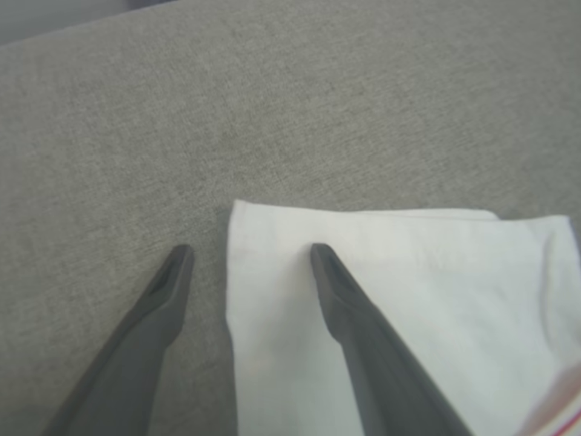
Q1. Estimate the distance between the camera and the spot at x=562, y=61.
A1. The distance from the camera to the spot at x=562, y=61 is 209 mm.

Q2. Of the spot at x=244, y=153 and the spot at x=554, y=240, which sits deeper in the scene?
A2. Between the spot at x=244, y=153 and the spot at x=554, y=240, the one lying at greater depth is the spot at x=554, y=240.

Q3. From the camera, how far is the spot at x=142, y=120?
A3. The camera is separated from the spot at x=142, y=120 by 103 mm.

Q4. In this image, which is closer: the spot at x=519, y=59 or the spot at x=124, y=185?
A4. Of the spot at x=519, y=59 and the spot at x=124, y=185, the shallower in depth is the spot at x=124, y=185.

